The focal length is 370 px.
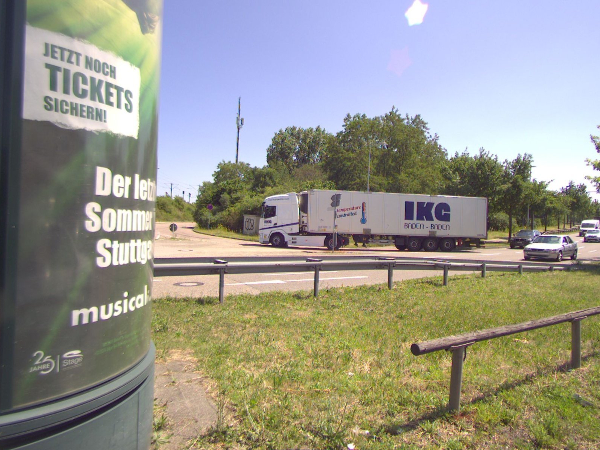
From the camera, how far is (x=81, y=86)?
1.64 meters

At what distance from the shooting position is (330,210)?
2561 cm

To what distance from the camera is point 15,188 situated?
56.5 inches

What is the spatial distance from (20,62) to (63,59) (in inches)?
7.7

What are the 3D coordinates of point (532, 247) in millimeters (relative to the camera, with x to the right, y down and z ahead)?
(12763, 1210, 20099)

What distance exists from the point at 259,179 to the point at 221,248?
90.9 feet

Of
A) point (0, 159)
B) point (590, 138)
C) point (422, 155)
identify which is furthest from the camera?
point (422, 155)

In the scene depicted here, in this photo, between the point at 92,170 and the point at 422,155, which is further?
the point at 422,155

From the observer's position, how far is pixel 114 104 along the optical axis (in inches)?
71.8

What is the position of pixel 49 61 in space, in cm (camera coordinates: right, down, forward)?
(-104, -65, 155)

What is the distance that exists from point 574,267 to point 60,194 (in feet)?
53.2

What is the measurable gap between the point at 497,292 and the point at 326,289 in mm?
3783

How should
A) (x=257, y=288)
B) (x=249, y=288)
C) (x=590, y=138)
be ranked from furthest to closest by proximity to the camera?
(x=590, y=138)
(x=249, y=288)
(x=257, y=288)

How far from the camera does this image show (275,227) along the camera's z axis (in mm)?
26385

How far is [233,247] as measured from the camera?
2123cm

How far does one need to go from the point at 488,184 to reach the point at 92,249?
35.1 meters

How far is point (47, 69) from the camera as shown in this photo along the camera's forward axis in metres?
1.49

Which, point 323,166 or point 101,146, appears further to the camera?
point 323,166

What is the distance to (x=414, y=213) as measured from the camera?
2664cm

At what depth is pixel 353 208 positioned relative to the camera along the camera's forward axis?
25886mm

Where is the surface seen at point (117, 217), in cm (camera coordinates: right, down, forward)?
(-93, -4, 190)

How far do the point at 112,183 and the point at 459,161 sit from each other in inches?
1328

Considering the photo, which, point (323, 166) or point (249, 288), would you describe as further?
point (323, 166)
